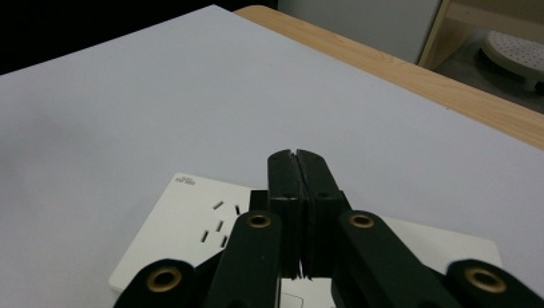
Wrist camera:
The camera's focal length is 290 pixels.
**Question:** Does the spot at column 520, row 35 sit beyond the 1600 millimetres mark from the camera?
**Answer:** No

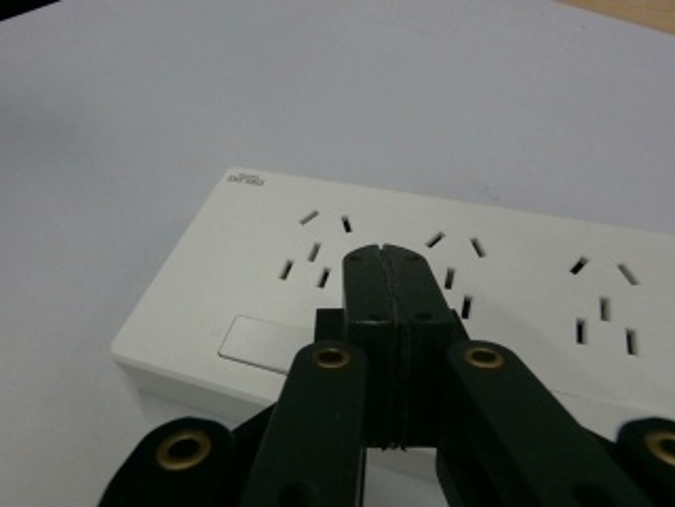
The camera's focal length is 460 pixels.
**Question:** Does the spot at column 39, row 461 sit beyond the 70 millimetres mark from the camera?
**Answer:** Yes

